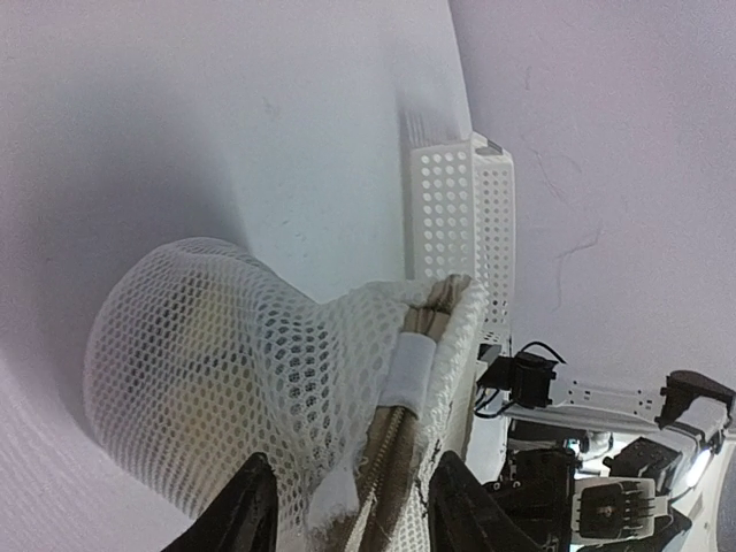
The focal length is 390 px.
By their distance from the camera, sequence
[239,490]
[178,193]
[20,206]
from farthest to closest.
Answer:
[178,193] > [20,206] > [239,490]

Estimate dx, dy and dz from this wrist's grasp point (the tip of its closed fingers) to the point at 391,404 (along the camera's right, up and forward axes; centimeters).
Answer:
(0.9, 1.9, 0.2)

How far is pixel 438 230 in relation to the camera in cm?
44.6

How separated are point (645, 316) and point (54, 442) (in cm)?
88.2

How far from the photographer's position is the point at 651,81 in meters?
0.476

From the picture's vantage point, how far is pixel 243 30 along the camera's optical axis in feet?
0.807

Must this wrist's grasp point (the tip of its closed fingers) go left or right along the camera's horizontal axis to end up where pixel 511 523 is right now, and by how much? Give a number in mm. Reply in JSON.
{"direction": "right", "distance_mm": 30}

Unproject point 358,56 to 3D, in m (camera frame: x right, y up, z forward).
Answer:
(0.000, 0.219, 0.364)

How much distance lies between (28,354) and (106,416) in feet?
0.171

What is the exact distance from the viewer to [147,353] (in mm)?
164

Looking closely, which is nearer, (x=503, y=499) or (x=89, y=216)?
(x=89, y=216)

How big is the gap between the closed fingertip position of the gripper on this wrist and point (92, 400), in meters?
0.158

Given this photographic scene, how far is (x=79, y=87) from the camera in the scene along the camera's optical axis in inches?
6.26

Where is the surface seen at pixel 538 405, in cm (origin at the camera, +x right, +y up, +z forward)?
(29.8, -22.4, 57.8)

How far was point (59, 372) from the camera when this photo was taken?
160 mm

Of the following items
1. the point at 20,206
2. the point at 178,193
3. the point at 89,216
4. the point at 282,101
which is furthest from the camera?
the point at 282,101

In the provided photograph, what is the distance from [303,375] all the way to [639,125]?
2.280ft

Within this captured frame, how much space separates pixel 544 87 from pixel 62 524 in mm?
812

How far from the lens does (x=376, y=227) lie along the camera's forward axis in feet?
1.326

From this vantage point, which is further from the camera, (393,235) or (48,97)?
(393,235)

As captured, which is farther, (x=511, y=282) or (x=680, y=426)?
(x=511, y=282)

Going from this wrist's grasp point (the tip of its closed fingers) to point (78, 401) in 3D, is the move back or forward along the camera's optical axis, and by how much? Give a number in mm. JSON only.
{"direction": "forward", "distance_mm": 75}

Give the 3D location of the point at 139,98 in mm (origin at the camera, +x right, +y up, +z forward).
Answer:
(-128, 100, 191)

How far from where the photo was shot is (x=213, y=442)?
0.449ft

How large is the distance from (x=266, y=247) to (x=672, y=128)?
0.671 m

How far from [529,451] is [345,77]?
369 millimetres

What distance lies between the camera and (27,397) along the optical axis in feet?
0.469
